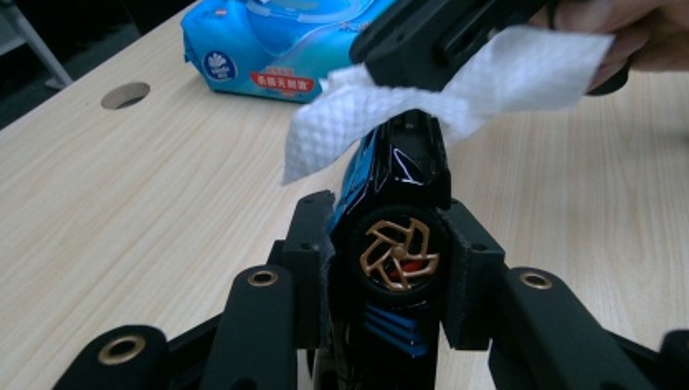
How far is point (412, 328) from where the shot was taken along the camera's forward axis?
7.9 cm

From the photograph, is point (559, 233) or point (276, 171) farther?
point (276, 171)

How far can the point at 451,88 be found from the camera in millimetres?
112

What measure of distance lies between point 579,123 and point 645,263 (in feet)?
0.410

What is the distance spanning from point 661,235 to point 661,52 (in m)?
0.111

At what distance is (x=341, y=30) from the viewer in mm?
276

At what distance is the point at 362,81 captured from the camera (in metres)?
0.111

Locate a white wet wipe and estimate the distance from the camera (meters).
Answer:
(499,76), 0.107 meters

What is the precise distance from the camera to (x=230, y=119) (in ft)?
1.063

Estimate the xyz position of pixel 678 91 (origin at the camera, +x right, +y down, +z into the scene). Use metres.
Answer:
(0.273, -0.085, 0.291)

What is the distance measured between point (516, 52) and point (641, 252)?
0.562 feet

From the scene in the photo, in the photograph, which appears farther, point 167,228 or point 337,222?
point 167,228

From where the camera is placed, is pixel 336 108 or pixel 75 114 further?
pixel 75 114

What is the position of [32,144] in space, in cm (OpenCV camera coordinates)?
(-28.8, -4.7, 33.0)

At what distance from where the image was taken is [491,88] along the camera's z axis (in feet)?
0.356

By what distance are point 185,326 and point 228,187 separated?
0.343 feet

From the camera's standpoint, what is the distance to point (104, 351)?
0.054 metres

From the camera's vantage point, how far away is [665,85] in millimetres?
298
